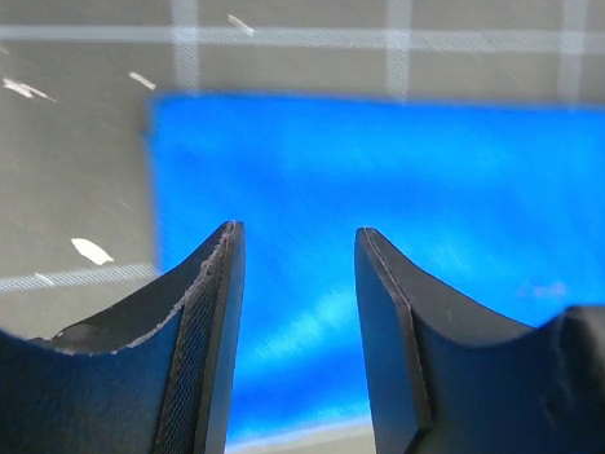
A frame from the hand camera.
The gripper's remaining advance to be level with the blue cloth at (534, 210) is 0.086 m.
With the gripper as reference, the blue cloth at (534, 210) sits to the right.
